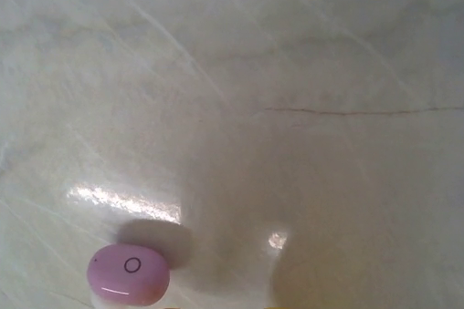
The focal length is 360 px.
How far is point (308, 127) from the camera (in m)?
0.073
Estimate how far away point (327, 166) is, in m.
0.075
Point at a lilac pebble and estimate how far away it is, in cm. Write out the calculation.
Position in the image: (127, 274)
Endpoints: (88, 269), (169, 280)
Size in the image = √((169 − 88)² + (280 − 269)²) = 82 px
Real size ≈ 2.2 cm
Distance from the camera = focal length × real size / size in the image = 360 × 2.2 / 82 = 9.7 cm
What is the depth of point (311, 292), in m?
0.091
